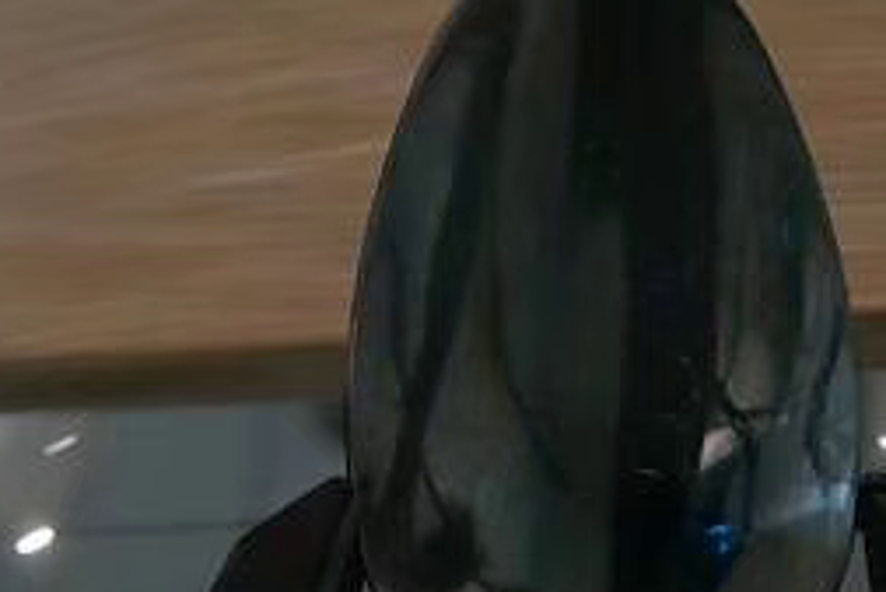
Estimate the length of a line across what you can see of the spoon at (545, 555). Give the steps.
True size ~ 3.5 cm
Edges: (365, 555), (849, 555)
Size in the image = 849 - 365 = 484 px
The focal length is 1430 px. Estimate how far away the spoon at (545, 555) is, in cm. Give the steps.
Distance from the camera = focal length * true size / size in the image = 1430 * 3.5 / 484 = 10.3 cm
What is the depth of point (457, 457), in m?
0.10
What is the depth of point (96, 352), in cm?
18.6
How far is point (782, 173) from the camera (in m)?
0.11
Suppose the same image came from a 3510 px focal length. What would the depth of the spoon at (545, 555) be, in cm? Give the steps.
Distance from the camera = focal length * true size / size in the image = 3510 * 3.5 / 484 = 25.4 cm
